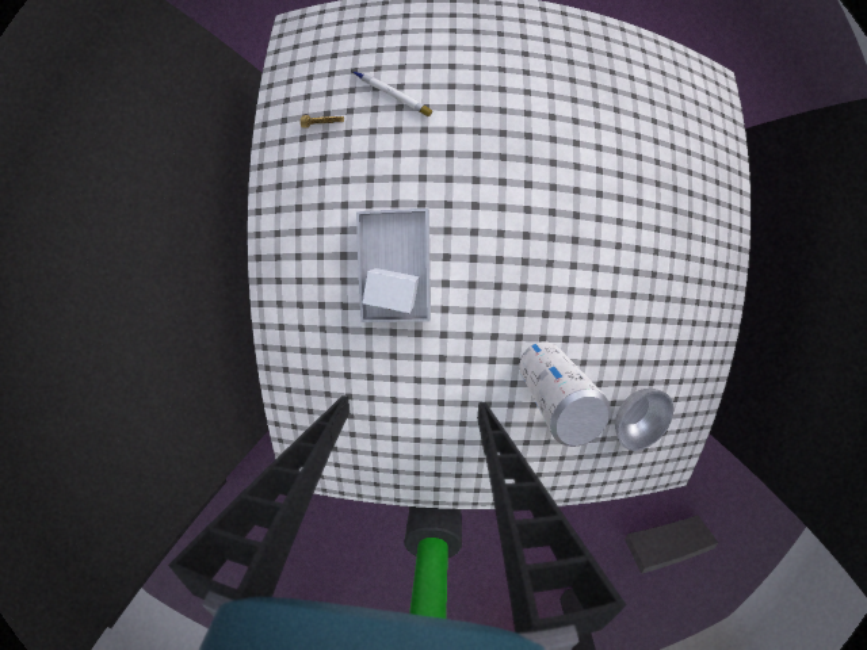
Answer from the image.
left or right from the fingertips to the bowl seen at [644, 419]: right
gripper line to the bowl, vertical (wrist cam): 13.4 cm down
the bolt vertical misalignment, end effector frame: 22.6 cm up
